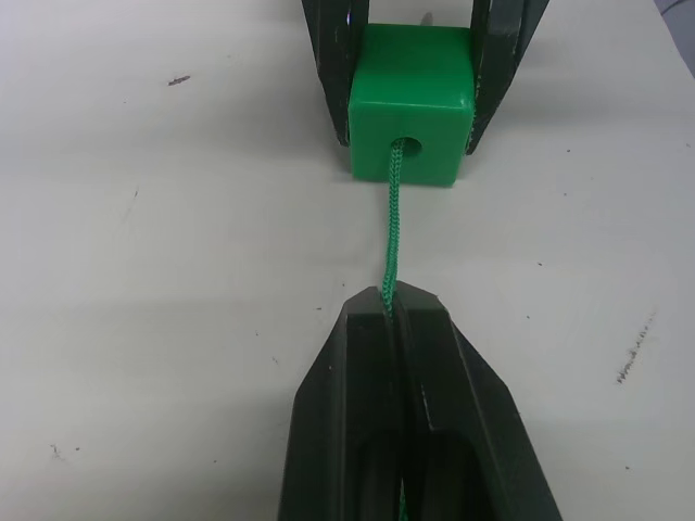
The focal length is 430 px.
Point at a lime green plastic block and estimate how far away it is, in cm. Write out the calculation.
Pixel: (414, 92)
Endpoints: (407, 182), (416, 26)
Apparent size = √((416 - 407)² + (182 - 26)²) = 156 px
True size ≈ 3.7 cm
Distance from the camera = focal length × true size / apparent size = 430 × 3.7 / 156 = 10.2 cm
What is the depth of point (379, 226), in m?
0.109
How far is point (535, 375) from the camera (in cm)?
9.1
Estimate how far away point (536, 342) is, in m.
0.094
